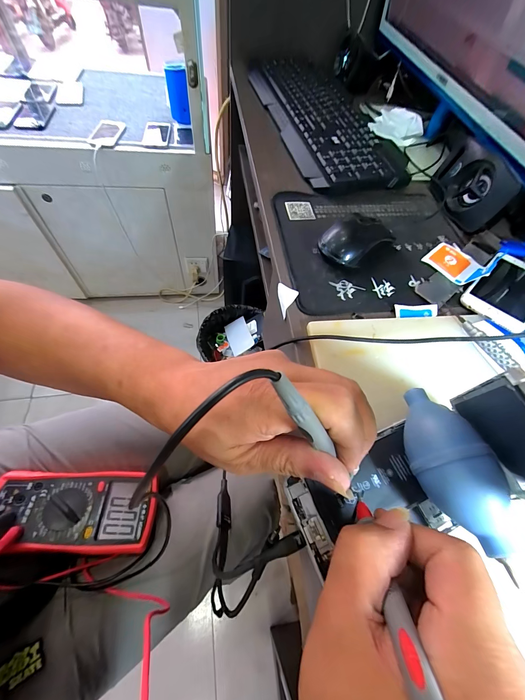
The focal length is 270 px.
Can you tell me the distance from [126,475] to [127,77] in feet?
4.14

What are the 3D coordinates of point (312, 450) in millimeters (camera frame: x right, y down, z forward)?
(26, 53, 142)

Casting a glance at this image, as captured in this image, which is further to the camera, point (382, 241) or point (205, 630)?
point (205, 630)

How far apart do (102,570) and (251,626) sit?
0.64 m

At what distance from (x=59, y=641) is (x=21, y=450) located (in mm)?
216

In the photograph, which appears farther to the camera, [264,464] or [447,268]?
[447,268]

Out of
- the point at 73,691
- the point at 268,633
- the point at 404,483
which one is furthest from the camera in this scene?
the point at 268,633

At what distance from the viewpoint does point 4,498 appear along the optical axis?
0.31 meters

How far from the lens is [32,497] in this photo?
318mm

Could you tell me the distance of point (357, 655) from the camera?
0.351 feet

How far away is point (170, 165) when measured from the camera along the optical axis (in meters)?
0.76

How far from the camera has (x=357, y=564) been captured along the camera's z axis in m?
0.12

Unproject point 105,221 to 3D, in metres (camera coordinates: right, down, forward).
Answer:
(-0.493, -0.402, 0.854)

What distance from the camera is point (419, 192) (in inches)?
16.39

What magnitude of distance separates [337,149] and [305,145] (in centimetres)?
5.4

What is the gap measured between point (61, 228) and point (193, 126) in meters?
0.52

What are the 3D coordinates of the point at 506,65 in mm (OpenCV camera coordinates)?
(297, -347, 333)

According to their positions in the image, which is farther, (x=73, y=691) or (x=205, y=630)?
(x=205, y=630)

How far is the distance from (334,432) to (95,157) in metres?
0.94

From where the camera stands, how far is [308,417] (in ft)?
0.39

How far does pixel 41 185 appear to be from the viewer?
75.3 centimetres

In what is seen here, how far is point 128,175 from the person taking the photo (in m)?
0.76

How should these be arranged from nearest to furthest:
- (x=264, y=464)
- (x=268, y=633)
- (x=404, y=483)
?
(x=264, y=464), (x=404, y=483), (x=268, y=633)
